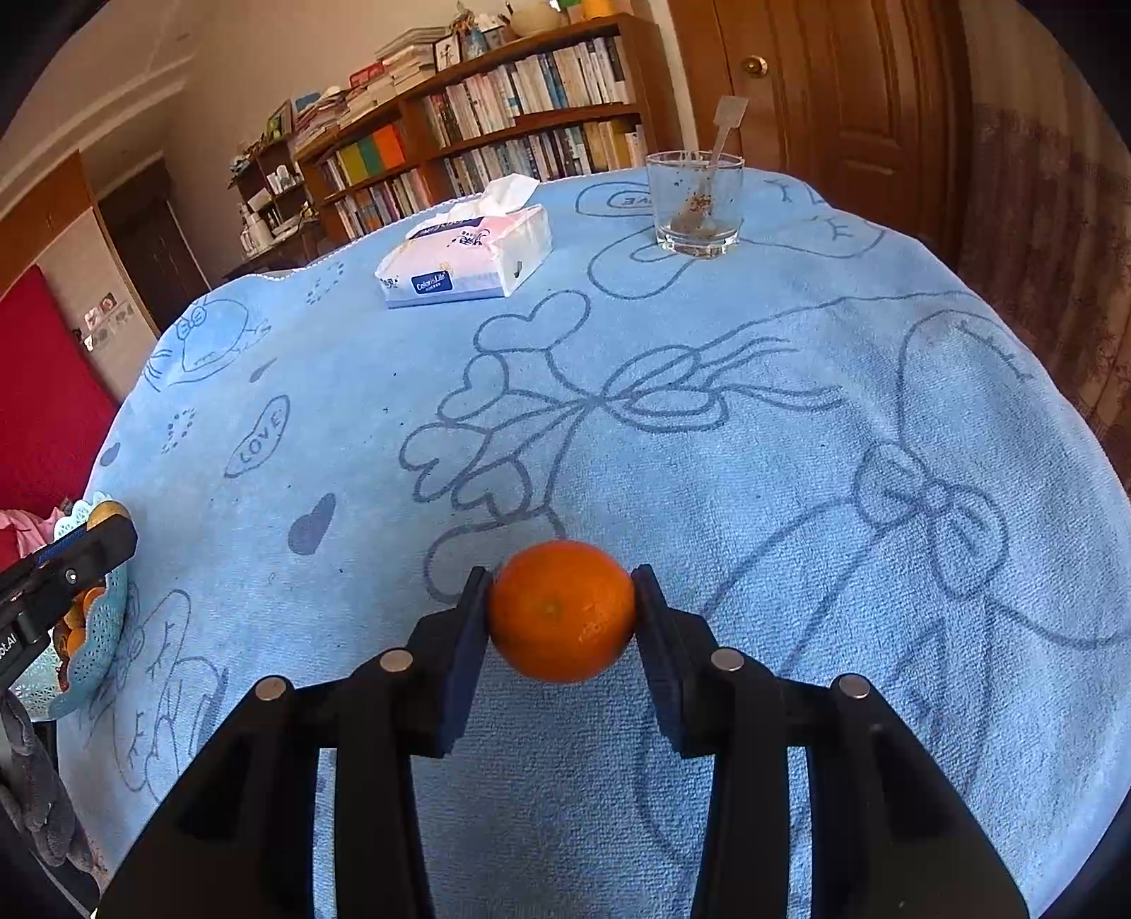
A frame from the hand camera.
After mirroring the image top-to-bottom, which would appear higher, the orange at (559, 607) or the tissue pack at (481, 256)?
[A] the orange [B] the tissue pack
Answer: A
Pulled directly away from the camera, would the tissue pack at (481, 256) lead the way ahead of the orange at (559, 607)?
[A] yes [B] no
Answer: A
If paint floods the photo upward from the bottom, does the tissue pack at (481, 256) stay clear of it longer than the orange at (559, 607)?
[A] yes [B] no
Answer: A
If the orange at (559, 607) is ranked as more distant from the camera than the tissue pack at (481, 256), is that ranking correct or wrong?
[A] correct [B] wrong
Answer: B
